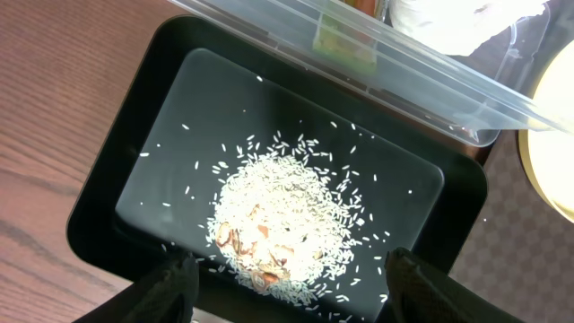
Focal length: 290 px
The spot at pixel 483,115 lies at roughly 200 millimetres from the camera.
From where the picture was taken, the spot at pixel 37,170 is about 231 millimetres away.
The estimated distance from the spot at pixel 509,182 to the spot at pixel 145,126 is 322 millimetres.
